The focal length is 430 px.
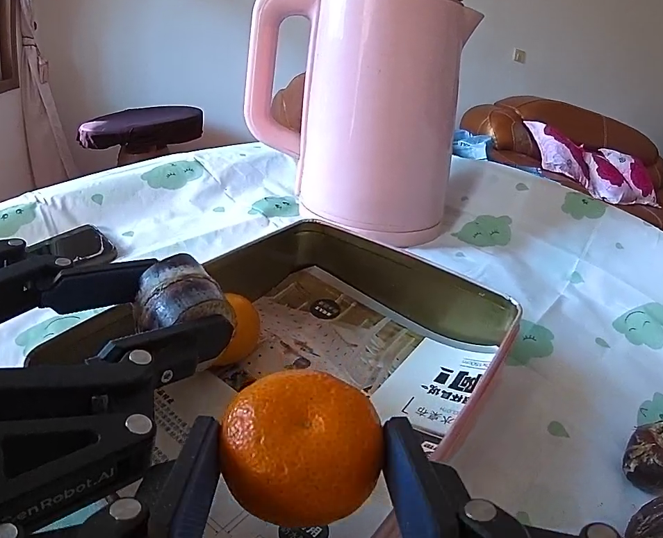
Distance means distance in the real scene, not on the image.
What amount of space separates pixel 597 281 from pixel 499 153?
2058 millimetres

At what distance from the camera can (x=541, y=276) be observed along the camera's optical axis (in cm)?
34.2

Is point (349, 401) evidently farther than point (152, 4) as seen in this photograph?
No

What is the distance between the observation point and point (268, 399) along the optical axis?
10.9 centimetres

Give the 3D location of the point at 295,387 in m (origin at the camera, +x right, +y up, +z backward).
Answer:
(-0.009, -0.032, -0.112)

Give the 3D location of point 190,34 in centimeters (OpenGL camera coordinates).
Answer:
(-72.9, 130.5, -198.8)

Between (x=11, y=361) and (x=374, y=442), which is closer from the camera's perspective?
(x=374, y=442)

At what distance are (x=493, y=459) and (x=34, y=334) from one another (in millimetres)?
270

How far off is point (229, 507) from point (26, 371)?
0.313 feet

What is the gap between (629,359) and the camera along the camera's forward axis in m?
0.254

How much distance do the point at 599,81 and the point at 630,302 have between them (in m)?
3.284

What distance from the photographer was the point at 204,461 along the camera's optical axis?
3.55 inches

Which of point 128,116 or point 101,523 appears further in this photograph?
point 128,116

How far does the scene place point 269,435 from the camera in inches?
3.96

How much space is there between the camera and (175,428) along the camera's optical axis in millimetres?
174

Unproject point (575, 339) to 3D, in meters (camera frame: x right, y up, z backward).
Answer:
(0.174, -0.045, -0.266)

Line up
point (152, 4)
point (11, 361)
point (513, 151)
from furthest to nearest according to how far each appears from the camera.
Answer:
point (513, 151) > point (152, 4) > point (11, 361)

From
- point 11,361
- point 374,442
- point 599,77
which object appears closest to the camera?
point 374,442

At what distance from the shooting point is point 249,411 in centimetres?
10.7

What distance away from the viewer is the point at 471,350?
0.774ft

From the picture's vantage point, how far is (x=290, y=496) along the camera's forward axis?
9.3 centimetres

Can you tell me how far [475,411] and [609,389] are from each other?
0.451 ft
